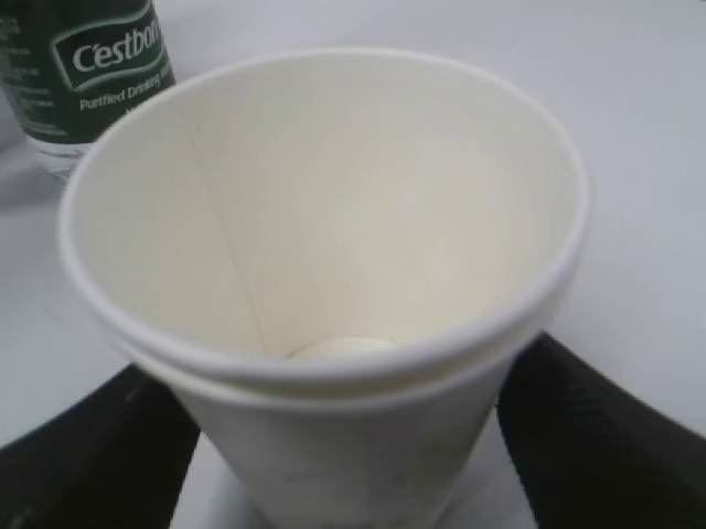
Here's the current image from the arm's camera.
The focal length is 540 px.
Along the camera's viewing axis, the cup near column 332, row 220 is 12.9 cm out.
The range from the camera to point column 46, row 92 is 18.1 cm.
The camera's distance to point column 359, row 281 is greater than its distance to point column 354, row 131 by 2.3 cm.
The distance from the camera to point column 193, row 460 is 13.9 cm.
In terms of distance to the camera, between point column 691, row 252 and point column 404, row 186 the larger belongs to point column 691, row 252.
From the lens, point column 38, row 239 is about 20.6 cm away.
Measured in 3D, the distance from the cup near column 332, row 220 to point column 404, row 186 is 2.0 cm.
